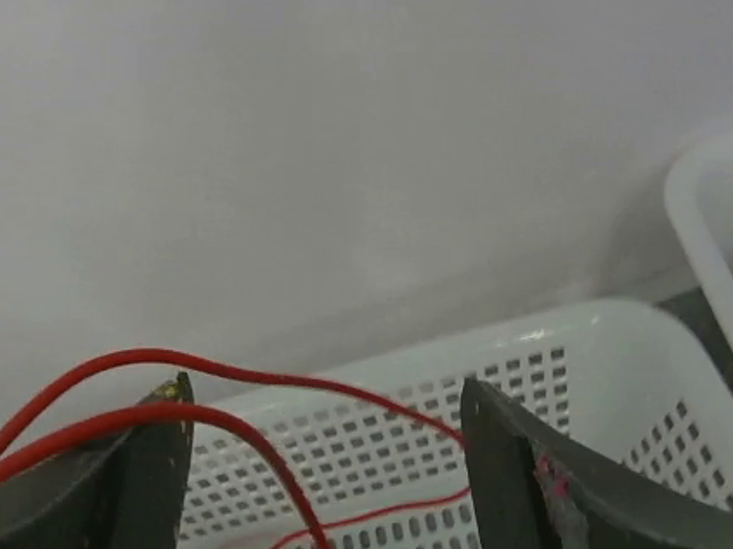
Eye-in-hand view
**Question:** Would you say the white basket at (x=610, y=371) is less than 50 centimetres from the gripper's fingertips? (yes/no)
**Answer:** yes

